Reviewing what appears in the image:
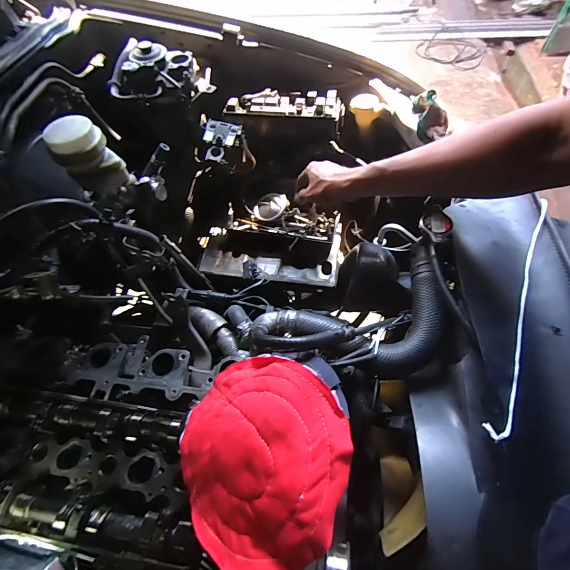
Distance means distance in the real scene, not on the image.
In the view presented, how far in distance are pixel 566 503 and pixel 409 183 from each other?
378mm

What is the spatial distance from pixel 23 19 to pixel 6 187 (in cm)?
39.4

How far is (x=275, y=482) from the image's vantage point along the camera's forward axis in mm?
292

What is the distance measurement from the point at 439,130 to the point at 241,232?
40.7cm

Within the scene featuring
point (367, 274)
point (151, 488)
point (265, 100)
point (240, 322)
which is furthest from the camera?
point (265, 100)

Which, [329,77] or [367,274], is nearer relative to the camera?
[367,274]

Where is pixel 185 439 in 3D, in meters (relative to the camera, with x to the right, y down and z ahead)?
(-0.110, 0.171, 0.365)

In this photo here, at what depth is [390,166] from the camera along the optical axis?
0.450m

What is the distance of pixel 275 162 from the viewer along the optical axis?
674mm

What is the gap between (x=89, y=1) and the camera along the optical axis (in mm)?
617

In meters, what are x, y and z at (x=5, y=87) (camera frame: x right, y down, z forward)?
(-0.441, -0.312, 0.523)

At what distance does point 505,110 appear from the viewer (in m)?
2.272

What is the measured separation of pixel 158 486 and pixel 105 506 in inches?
2.52

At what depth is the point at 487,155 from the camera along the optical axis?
36.6cm

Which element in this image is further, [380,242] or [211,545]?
[380,242]

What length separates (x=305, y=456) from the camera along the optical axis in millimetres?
294

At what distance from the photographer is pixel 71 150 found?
0.496m

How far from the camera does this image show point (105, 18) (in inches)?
24.09

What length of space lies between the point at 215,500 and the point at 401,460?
12.40 inches

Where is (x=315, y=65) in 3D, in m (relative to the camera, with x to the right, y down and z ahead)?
(0.059, -0.420, 0.633)

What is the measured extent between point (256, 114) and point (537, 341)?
58.7cm

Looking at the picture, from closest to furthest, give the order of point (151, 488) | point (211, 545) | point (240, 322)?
point (211, 545)
point (151, 488)
point (240, 322)

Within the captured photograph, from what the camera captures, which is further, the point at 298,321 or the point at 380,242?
the point at 380,242
